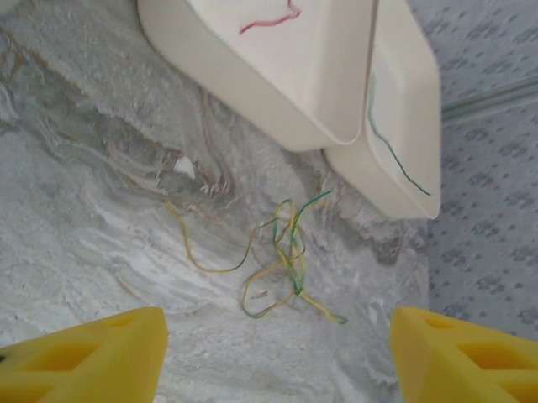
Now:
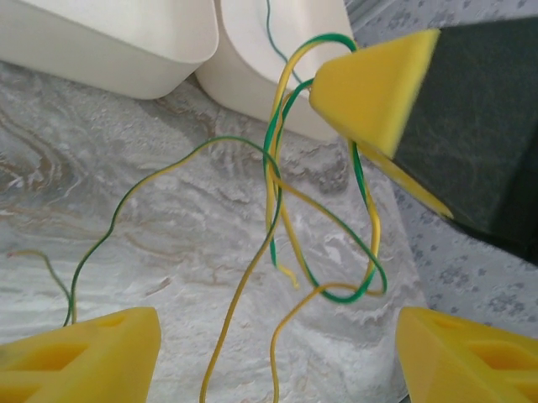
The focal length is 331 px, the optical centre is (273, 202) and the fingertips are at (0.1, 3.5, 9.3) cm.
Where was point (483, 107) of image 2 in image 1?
out of view
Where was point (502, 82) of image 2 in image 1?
out of view
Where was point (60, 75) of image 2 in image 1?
[245, 118]
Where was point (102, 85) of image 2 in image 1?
[271, 134]
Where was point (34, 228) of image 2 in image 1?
[205, 224]
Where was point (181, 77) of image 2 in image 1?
[323, 145]
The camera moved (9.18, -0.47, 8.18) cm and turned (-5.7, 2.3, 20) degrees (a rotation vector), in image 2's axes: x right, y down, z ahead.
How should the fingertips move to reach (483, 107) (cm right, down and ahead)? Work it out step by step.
In image 1: out of view, so can't triangulate
Estimated depth: about 8.4 cm
Right of the camera = (x - centre x) * depth / focal length = (483 - 273) * 8.4 / 331 = 5.3 cm
Down from the camera = (y - centre y) * depth / focal length = (107 - 202) * 8.4 / 331 = -2.4 cm
Offset = (right, down, depth) - fingertips = (5.3, -2.4, 8.4) - (0.1, 3.5, 9.3) = (5.2, -5.9, -0.9) cm
Would the fingertips close on that exact spot? no
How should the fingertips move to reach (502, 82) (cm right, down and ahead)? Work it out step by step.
In image 1: out of view, so can't triangulate
Estimated depth: about 8.2 cm
Right of the camera = (x - centre x) * depth / focal length = (502 - 273) * 8.2 / 331 = 5.7 cm
Down from the camera = (y - centre y) * depth / focal length = (82 - 202) * 8.2 / 331 = -3.0 cm
Offset = (right, down, depth) - fingertips = (5.7, -3.0, 8.2) - (0.1, 3.5, 9.3) = (5.6, -6.5, -1.1) cm
Would the fingertips close on that exact spot? no
